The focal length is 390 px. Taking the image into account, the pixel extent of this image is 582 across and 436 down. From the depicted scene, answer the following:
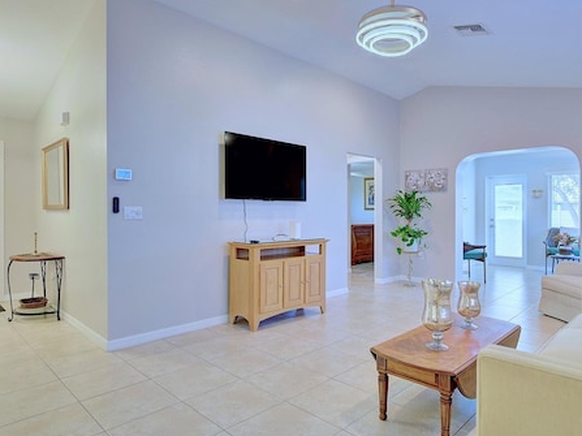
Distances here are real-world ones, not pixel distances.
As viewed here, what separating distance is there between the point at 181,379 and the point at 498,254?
8004mm

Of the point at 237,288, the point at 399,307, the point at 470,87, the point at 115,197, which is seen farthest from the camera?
the point at 470,87

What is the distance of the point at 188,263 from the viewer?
12.9 feet

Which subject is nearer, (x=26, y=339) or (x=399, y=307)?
(x=26, y=339)

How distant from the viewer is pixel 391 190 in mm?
6678

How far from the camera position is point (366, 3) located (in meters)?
3.61

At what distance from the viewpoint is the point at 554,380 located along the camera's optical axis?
4.10ft

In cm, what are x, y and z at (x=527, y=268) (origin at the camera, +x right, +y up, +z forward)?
(497, -106, 807)

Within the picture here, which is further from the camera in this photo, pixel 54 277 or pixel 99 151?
pixel 54 277

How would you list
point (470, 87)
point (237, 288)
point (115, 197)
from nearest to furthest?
point (115, 197), point (237, 288), point (470, 87)

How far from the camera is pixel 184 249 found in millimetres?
3907

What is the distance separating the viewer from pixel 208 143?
4.09 meters

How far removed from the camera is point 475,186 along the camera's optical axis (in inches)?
349

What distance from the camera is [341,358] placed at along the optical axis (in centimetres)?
321

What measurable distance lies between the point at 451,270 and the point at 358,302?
1963mm

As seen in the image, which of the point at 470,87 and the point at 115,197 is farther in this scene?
the point at 470,87

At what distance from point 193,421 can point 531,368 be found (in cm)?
182

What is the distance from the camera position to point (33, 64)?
4.43 metres

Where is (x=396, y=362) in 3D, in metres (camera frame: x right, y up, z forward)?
(0.57, -0.78, 2.11)

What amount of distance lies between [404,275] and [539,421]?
5.69 m

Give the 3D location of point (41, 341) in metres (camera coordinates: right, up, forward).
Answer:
(-2.34, -1.16, 3.72)

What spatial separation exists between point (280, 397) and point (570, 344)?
5.85 feet

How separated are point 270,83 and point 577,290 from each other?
4.08 meters
